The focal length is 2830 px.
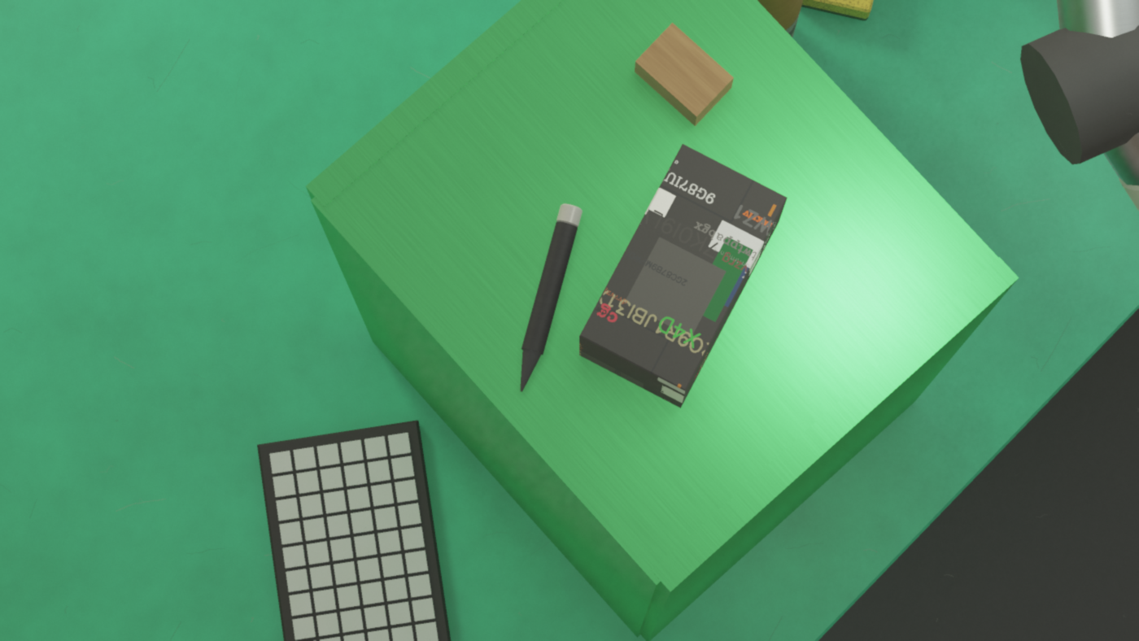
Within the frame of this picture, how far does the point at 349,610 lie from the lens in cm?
223.1

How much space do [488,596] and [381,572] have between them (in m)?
0.09

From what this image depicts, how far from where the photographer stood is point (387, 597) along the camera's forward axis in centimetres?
222.9

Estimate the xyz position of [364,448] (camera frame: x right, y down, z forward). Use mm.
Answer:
(-164, 102, 2252)

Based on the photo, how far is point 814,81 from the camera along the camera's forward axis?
1759 millimetres

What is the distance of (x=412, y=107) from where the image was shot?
1.76m

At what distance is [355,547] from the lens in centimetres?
223.6

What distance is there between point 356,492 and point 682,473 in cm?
57.9

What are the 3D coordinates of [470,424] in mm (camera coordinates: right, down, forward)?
(-71, 74, 2030)

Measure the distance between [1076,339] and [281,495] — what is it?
650 mm

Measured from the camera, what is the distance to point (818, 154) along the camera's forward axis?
1751mm

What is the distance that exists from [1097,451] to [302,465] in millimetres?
1225

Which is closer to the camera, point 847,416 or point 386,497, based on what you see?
point 847,416

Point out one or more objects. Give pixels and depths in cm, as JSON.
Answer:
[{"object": "marker", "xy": [549, 289], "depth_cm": 172.3}]

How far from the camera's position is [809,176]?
1.75 meters

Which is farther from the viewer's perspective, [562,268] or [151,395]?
[151,395]

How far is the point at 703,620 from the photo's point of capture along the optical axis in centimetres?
224.3

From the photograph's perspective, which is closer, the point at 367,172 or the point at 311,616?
the point at 367,172
